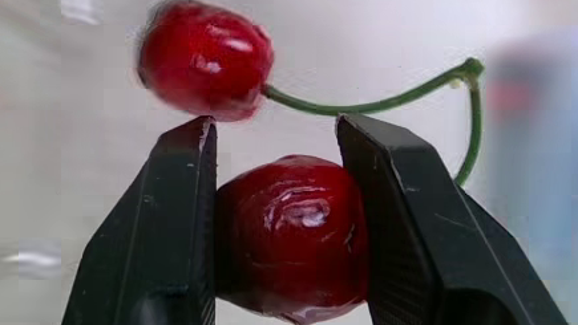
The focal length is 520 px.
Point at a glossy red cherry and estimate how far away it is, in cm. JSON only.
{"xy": [291, 231], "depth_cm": 7.6}
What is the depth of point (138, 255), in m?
0.06
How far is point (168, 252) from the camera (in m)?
0.06
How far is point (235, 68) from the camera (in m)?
0.10
